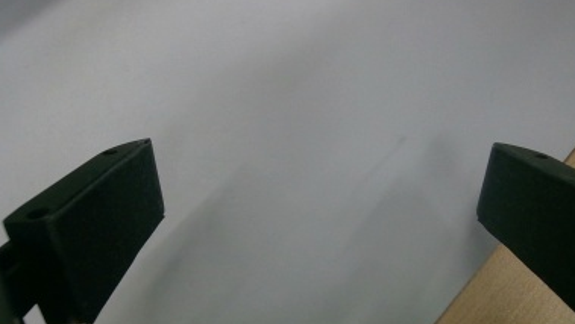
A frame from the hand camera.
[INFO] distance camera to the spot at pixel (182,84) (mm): 138
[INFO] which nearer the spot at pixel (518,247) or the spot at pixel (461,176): spot at pixel (518,247)
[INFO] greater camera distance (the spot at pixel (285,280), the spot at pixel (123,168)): spot at pixel (285,280)
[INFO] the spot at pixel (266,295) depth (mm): 105
